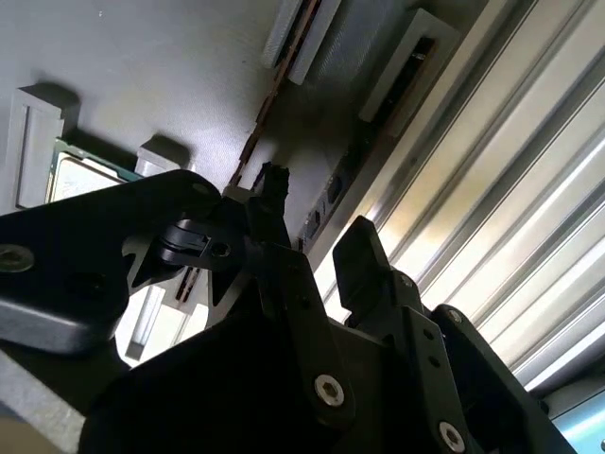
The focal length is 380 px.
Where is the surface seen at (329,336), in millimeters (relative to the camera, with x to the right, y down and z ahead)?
(6, 22, 75)

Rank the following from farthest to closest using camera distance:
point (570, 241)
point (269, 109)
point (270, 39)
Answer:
point (570, 241), point (269, 109), point (270, 39)

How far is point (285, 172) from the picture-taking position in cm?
13.6

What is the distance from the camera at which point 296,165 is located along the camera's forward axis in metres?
0.154

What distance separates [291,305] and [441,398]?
0.112ft

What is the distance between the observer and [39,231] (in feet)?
0.229

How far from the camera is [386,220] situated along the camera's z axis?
0.172 metres

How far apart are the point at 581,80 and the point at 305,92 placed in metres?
0.104

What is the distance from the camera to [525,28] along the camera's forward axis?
13.3cm

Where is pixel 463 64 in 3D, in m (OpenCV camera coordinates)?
(0.061, -0.061, 0.139)

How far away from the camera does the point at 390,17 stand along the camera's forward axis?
12.6 cm

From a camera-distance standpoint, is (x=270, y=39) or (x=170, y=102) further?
(x=170, y=102)

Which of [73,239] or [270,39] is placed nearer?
[73,239]

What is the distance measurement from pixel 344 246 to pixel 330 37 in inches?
2.95

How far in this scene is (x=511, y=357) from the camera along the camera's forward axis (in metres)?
0.211

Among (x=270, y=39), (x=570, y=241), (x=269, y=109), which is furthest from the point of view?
(x=570, y=241)

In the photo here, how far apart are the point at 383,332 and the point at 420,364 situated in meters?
0.021

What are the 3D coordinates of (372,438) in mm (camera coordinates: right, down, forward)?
(12, 37, 64)

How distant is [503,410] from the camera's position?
0.270ft

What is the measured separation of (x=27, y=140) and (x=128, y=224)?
99 millimetres

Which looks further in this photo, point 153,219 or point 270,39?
point 270,39

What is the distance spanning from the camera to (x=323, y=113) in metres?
0.143

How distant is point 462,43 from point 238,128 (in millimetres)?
89
